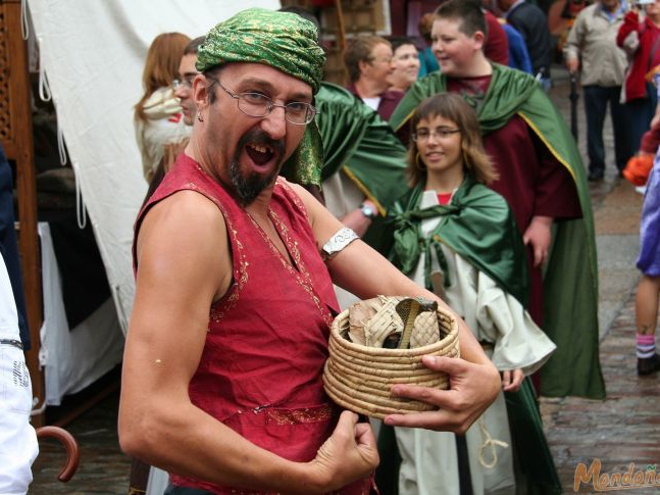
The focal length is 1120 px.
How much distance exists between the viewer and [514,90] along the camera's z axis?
556 cm

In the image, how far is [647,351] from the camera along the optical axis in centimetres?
660

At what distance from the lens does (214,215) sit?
2.09m

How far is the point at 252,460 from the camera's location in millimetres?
1995

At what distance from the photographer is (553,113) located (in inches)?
219

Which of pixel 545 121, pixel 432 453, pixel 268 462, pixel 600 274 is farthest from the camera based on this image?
pixel 600 274

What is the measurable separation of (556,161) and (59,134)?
2.50m

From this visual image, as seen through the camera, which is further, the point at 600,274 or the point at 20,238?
the point at 600,274

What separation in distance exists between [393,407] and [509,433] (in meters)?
2.76

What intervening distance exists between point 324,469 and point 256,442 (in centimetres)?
14

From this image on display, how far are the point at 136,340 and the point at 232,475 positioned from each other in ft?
0.96

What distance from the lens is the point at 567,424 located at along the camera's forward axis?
6.04 meters

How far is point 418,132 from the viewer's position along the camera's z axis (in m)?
4.95

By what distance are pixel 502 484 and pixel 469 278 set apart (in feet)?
3.01

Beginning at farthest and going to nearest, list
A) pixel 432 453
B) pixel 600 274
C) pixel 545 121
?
pixel 600 274
pixel 545 121
pixel 432 453

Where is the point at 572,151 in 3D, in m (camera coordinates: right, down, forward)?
(1.21, -0.48, 5.57)

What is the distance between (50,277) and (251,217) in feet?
13.2

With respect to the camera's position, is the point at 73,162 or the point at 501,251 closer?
the point at 501,251

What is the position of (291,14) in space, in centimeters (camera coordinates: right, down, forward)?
(-8, -48, 231)

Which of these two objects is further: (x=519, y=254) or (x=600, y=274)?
(x=600, y=274)

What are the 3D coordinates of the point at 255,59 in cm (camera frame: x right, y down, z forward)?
(-14, -36, 214)

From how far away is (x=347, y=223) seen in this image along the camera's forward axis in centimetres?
528

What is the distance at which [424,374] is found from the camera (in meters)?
2.18
